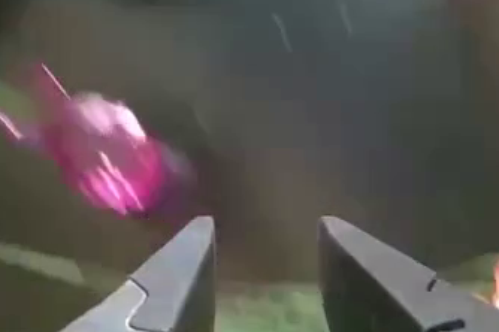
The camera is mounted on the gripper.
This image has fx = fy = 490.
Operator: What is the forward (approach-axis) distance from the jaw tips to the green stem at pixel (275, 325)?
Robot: About 0.130 m.
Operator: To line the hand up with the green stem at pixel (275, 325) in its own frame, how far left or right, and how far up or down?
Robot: Right 0.016 m, down 0.134 m.
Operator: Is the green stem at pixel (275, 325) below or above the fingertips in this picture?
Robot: Below.
